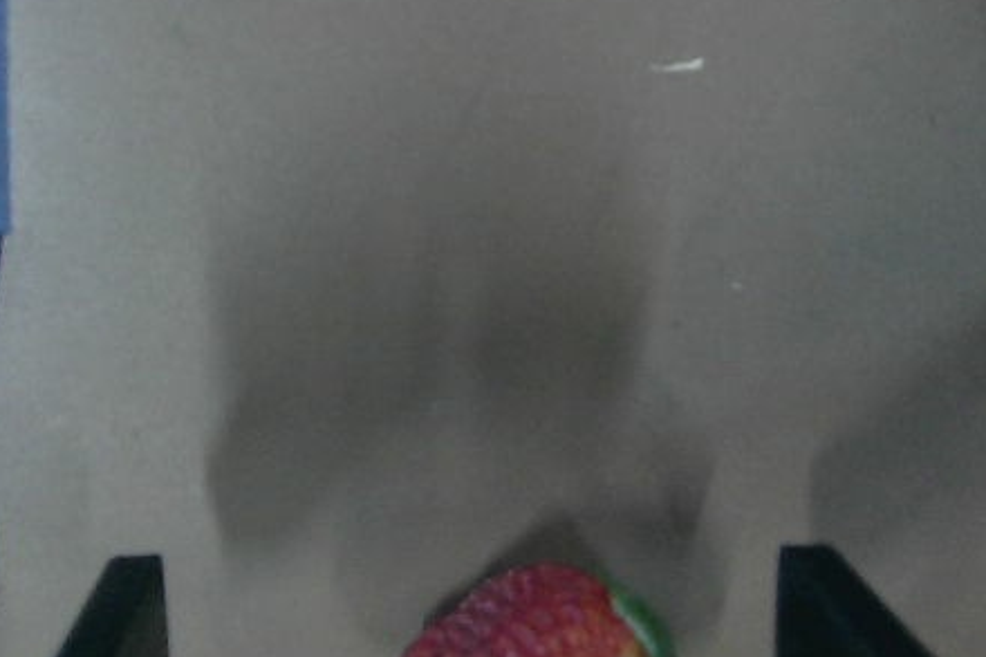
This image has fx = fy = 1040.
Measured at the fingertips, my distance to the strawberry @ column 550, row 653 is twenty-five millimetres.
